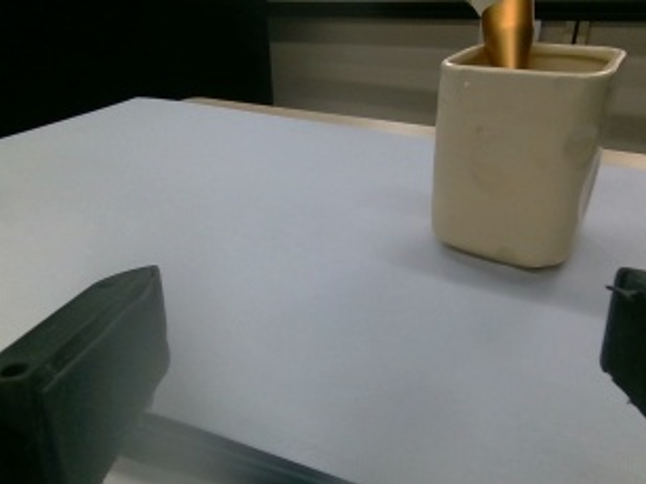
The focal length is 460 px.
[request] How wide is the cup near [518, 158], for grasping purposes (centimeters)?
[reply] 8.1 cm
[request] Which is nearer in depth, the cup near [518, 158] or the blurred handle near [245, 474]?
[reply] The blurred handle
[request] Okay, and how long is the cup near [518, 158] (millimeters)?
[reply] 131 mm
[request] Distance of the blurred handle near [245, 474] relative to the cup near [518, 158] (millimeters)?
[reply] 187 mm
